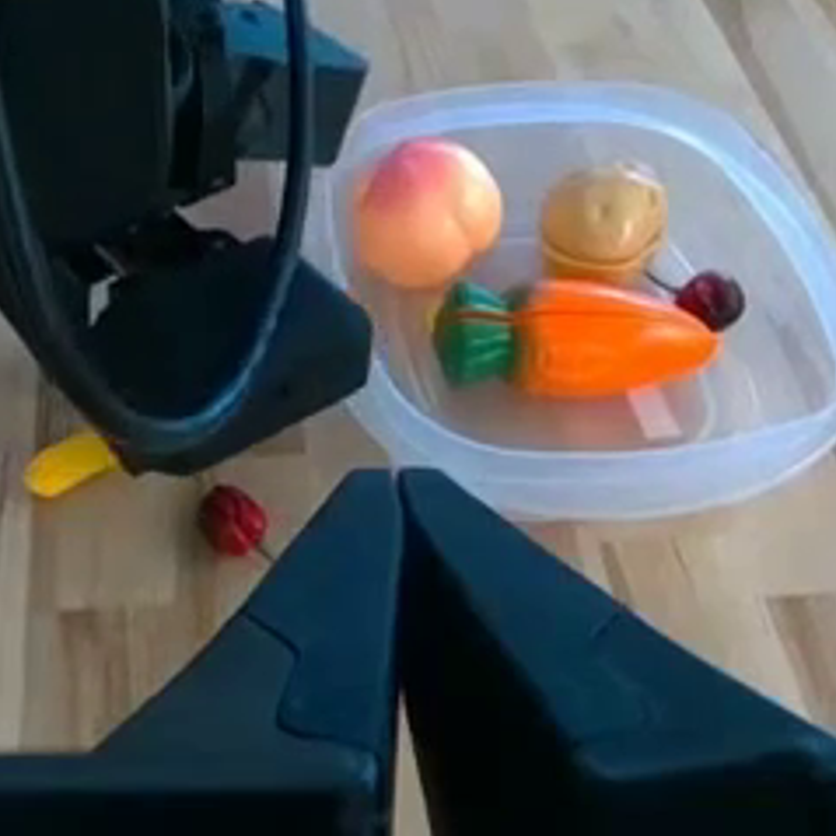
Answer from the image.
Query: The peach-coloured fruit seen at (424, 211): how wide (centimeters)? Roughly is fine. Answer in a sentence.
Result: A grasp on the peach-coloured fruit seen at (424, 211) requires a jaw opening of about 5 centimeters.
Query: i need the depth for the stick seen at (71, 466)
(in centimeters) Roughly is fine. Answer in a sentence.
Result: The camera sees the stick seen at (71, 466) at a depth of 35 centimeters.
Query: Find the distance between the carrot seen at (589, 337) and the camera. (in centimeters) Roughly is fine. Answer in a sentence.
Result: The distance from the camera to the carrot seen at (589, 337) is 36 centimeters.
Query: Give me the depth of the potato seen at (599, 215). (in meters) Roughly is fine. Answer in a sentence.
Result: Relative to the camera, the potato seen at (599, 215) sits at a depth of 0.39 meters.
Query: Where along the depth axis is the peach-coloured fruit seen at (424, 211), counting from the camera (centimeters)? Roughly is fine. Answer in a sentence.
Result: The peach-coloured fruit seen at (424, 211) has a depth from the camera of 40 centimeters.
